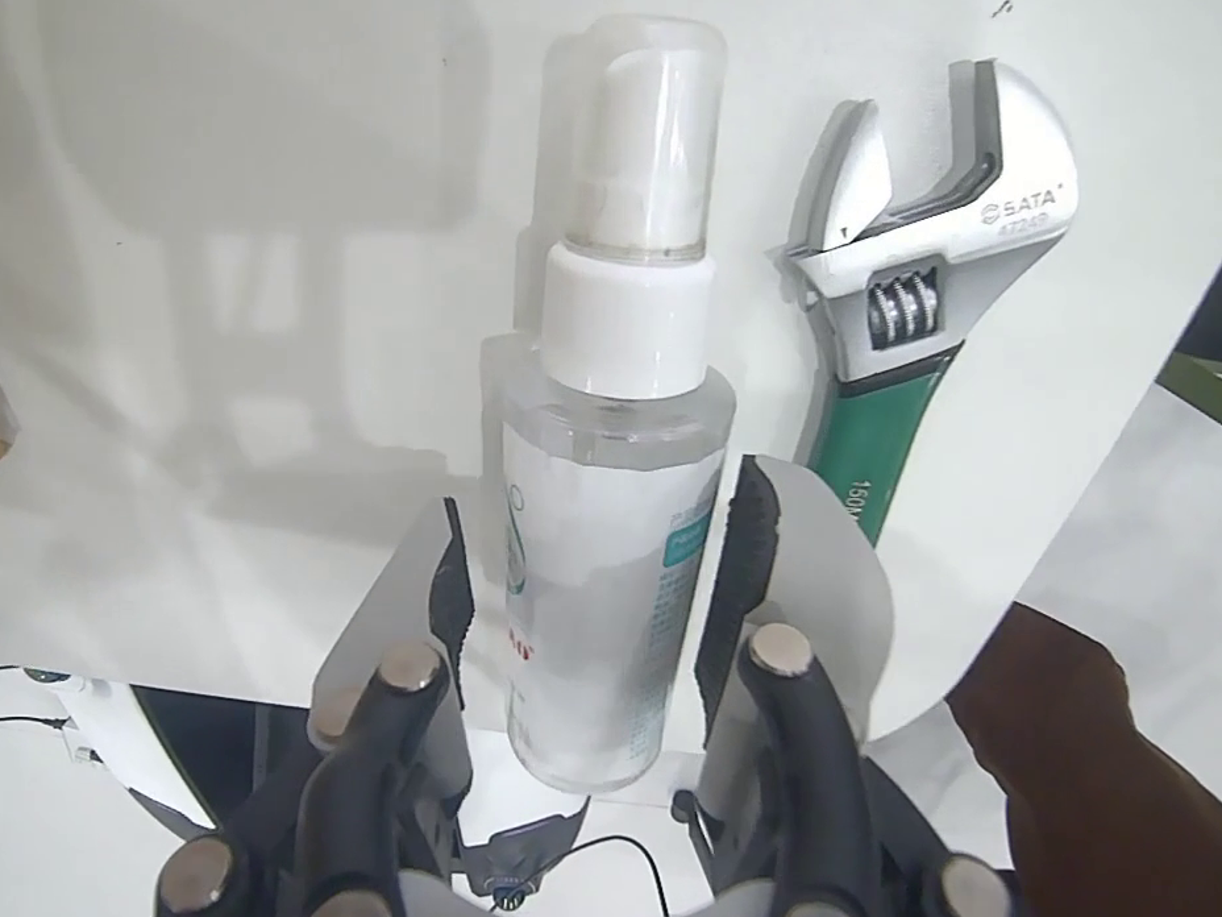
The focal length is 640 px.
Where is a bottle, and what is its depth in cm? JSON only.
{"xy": [615, 414], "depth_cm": 9.6}
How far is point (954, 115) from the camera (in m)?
0.094
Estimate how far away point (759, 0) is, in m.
0.089
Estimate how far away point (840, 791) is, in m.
0.069
